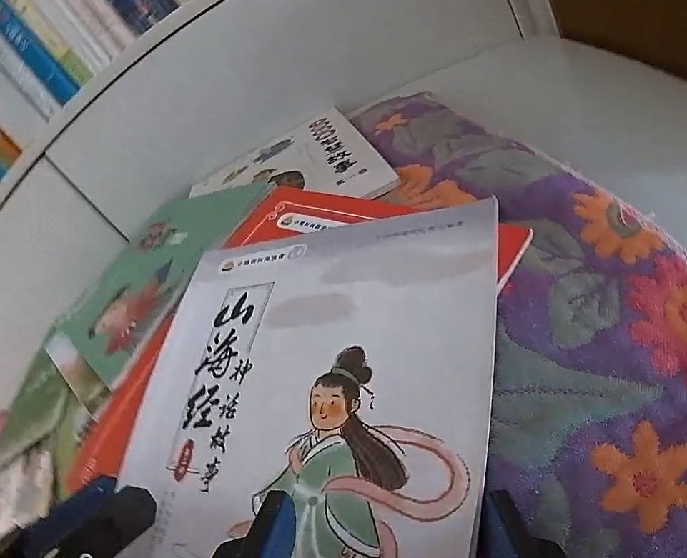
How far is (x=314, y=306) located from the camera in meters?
0.191

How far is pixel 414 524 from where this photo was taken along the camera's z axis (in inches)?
4.36

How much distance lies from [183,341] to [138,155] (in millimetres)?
292

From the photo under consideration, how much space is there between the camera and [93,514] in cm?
13.2

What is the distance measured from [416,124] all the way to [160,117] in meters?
0.259

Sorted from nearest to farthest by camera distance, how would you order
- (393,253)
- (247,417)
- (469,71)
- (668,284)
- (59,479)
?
(668,284) < (247,417) < (393,253) < (59,479) < (469,71)

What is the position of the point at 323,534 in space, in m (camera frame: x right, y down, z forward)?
(-0.007, 0.078, 0.120)

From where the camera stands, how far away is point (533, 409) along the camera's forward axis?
0.119m

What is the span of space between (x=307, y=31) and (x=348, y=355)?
0.352 m

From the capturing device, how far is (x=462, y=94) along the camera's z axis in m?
0.324

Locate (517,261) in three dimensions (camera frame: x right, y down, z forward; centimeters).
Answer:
(6.6, -0.9, 16.2)

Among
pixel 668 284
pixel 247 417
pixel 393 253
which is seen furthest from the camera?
pixel 393 253

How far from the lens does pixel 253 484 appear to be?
0.145 meters

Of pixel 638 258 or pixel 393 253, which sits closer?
pixel 638 258

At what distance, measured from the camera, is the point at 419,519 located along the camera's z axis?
4.36 inches

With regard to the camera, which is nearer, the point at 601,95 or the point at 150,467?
the point at 150,467

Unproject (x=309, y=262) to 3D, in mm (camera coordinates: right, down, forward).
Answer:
(-16, -8, 213)

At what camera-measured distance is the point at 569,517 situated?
0.298ft

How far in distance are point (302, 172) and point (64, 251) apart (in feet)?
1.062

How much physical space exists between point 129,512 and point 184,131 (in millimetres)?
374

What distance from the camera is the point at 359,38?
39.3cm

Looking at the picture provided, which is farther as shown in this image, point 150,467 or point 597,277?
point 150,467

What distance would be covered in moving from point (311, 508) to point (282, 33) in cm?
40.6
